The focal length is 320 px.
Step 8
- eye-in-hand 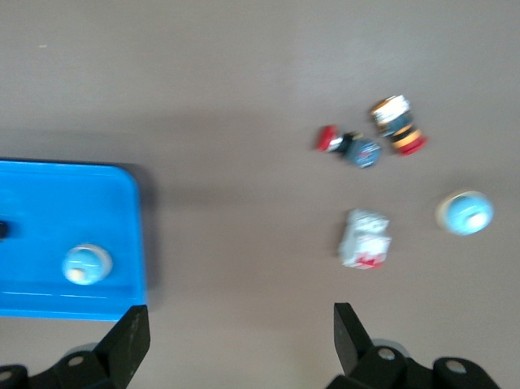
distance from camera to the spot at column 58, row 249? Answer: around 50.9 centimeters
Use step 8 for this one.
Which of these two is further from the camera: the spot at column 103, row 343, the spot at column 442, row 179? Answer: the spot at column 442, row 179
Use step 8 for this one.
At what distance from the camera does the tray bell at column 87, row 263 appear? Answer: around 48.2 centimeters
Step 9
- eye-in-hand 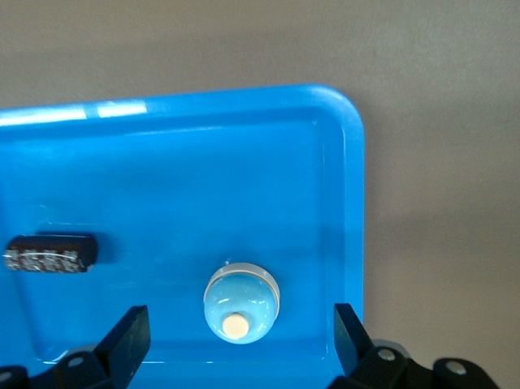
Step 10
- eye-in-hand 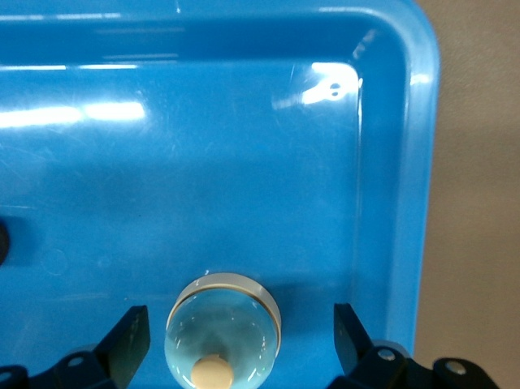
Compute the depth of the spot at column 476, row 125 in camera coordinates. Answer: around 16.0 centimeters
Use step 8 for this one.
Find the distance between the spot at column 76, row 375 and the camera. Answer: around 9.6 centimeters
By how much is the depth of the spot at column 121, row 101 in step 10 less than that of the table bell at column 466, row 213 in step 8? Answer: 28.0 centimeters
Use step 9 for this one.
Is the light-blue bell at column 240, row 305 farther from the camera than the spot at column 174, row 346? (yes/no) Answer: no
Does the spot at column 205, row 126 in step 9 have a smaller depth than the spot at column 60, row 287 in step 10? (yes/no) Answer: no
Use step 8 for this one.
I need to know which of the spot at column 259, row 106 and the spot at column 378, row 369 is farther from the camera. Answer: the spot at column 259, row 106
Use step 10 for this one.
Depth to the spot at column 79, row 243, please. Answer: around 17.8 centimeters
